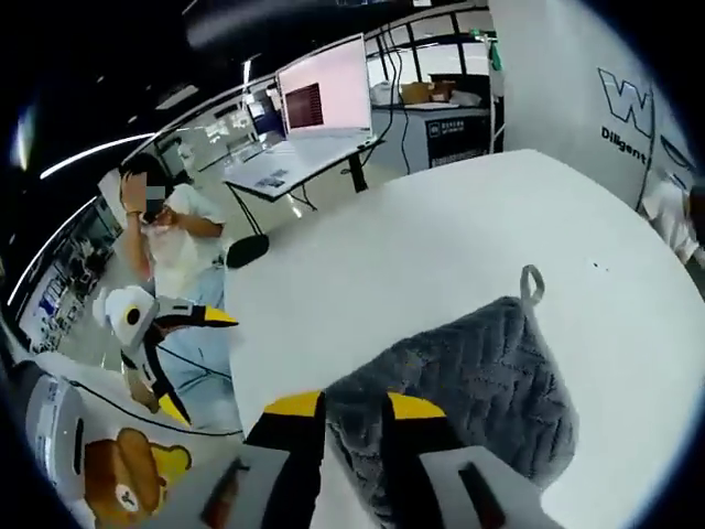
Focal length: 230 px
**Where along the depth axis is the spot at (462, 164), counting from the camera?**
54.7 cm.

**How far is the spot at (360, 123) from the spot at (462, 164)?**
31.8 cm.

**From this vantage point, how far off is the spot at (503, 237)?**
32.1 cm.

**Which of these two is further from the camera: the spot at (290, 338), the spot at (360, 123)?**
The spot at (360, 123).

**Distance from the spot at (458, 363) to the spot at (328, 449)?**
14.7 cm.

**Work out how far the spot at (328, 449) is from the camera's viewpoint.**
17.9 cm.

